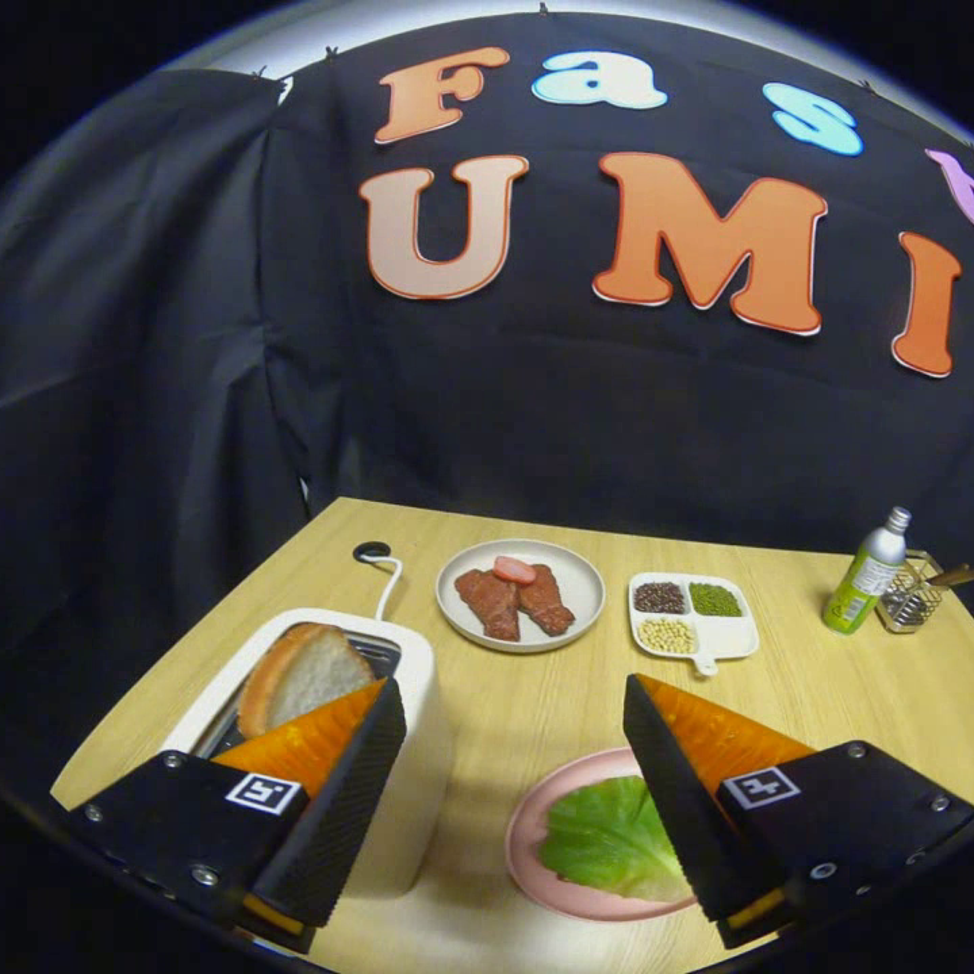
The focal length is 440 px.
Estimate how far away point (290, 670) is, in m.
0.160
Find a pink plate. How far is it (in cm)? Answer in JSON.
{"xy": [524, 824], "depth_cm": 24.8}
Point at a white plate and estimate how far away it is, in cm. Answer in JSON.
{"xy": [453, 602], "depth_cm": 51.0}
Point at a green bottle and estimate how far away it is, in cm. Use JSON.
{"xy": [866, 576], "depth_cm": 41.4}
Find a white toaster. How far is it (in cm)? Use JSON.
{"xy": [418, 798], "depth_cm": 21.6}
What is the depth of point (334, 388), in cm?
87.6
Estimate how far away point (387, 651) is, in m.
0.245
